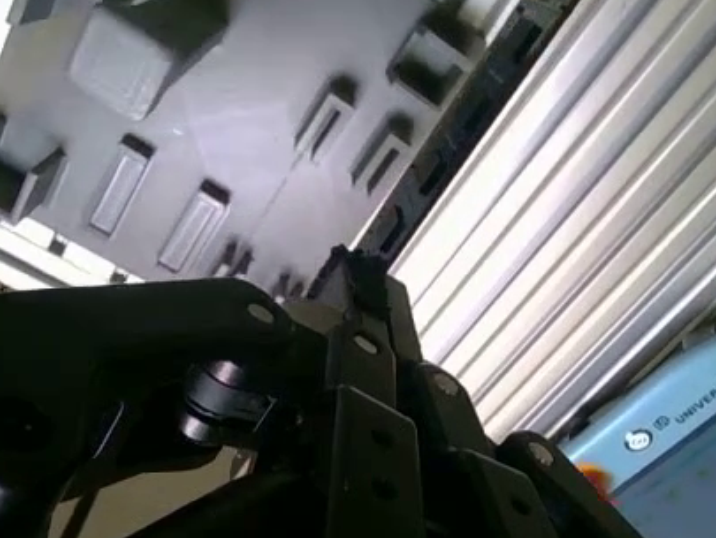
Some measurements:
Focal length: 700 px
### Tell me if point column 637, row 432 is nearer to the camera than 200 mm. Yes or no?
no

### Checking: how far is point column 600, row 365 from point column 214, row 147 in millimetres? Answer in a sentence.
distance from point column 600, row 365 to point column 214, row 147 is roughly 276 mm

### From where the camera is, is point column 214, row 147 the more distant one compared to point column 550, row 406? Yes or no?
no

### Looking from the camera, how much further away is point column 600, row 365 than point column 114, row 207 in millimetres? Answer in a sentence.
Measured from the camera, point column 600, row 365 sits behind point column 114, row 207 by 65 mm.

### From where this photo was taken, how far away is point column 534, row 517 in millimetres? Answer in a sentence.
The camera sees point column 534, row 517 at a depth of 88 mm.

